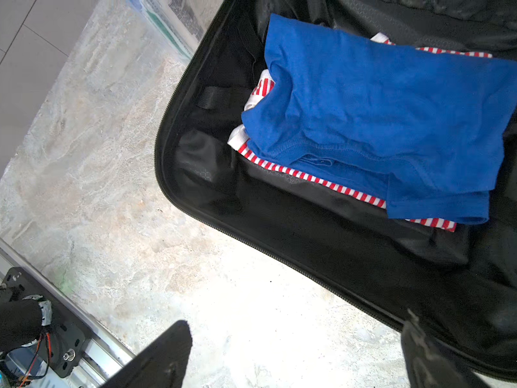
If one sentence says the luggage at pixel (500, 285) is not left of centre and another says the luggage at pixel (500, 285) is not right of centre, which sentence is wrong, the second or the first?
The second.
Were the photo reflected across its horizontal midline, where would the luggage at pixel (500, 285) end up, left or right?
Right.
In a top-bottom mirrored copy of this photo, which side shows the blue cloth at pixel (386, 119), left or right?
Right.
